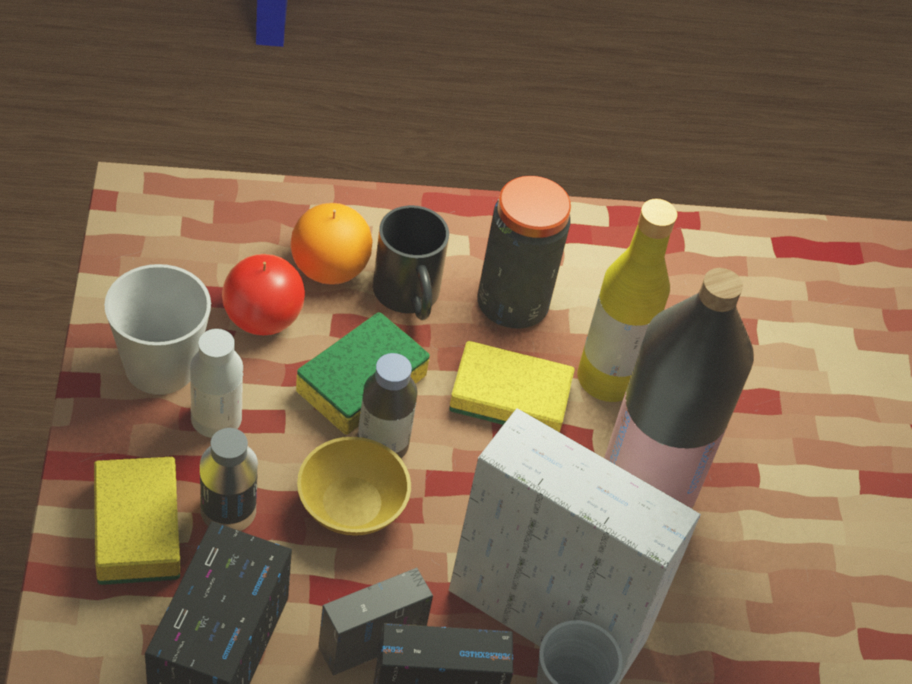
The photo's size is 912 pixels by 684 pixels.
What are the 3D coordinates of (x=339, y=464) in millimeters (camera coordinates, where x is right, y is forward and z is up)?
(-103, 1455, -109)

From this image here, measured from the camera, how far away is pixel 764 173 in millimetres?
2664

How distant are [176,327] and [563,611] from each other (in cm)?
45.8

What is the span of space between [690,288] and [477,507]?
0.46 metres

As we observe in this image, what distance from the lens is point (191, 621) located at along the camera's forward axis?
4.150ft

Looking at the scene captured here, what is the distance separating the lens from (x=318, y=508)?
1.43 m

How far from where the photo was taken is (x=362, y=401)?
143.2cm

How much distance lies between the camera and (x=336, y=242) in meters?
1.54

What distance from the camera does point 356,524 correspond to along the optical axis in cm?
142.8

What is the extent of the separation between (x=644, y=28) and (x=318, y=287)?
1431mm

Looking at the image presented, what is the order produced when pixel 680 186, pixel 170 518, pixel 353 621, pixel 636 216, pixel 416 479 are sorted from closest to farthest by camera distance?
1. pixel 353 621
2. pixel 170 518
3. pixel 416 479
4. pixel 636 216
5. pixel 680 186

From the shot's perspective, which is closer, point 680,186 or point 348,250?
point 348,250

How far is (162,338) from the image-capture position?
152.8 cm

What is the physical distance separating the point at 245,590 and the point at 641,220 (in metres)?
0.45

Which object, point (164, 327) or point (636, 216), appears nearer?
point (164, 327)

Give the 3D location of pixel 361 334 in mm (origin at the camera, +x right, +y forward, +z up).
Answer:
(-88, 1523, 7)

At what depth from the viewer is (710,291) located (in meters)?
1.23
